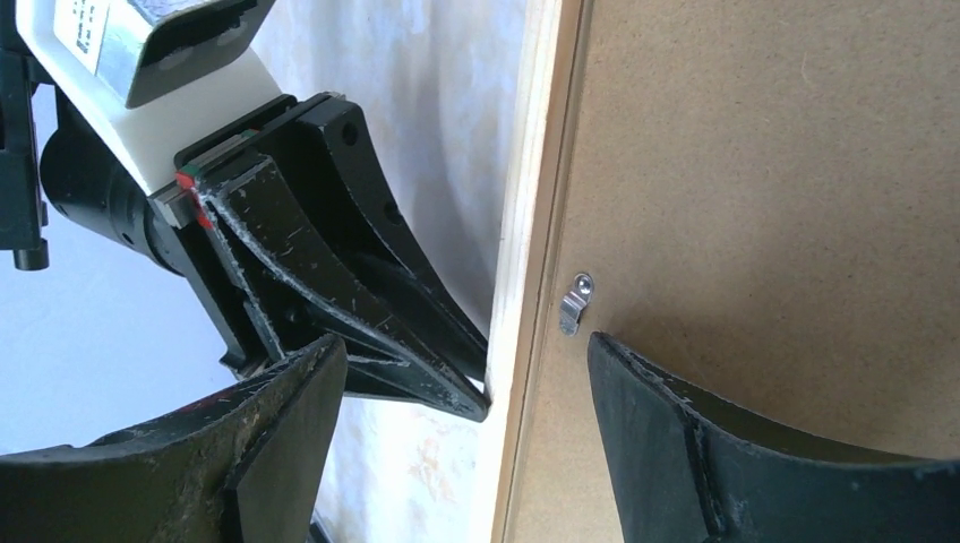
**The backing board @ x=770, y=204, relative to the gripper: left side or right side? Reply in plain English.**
Measured against the claw, the backing board @ x=770, y=204 lies right.

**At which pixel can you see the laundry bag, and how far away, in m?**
I don't see any laundry bag in this image.

